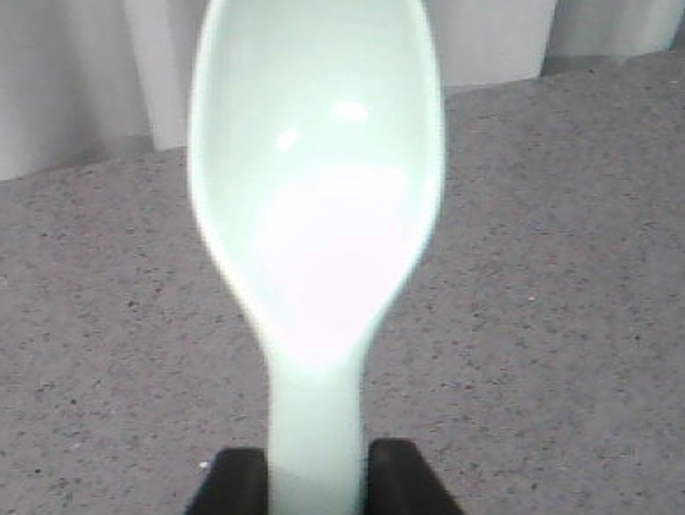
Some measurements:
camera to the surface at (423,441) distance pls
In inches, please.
19.6 inches
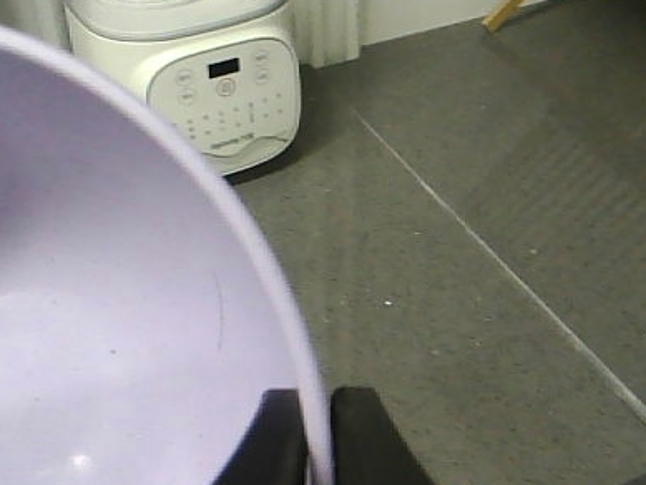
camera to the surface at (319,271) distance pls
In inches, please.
28.6 inches
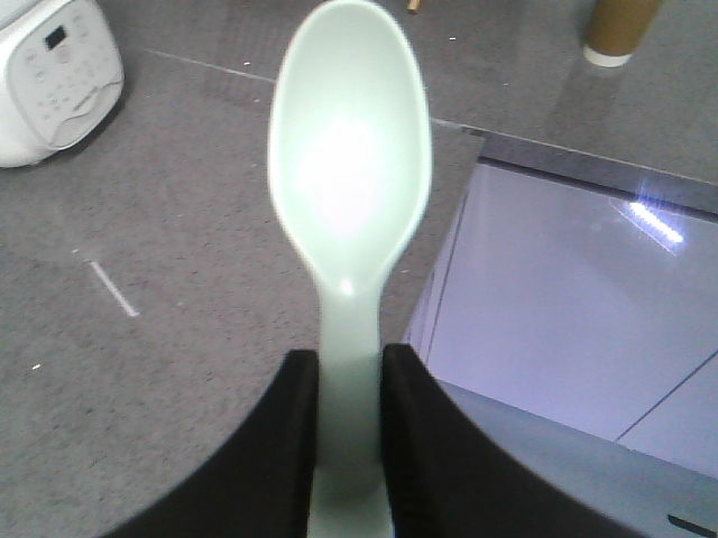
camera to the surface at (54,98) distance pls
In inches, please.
23.5 inches
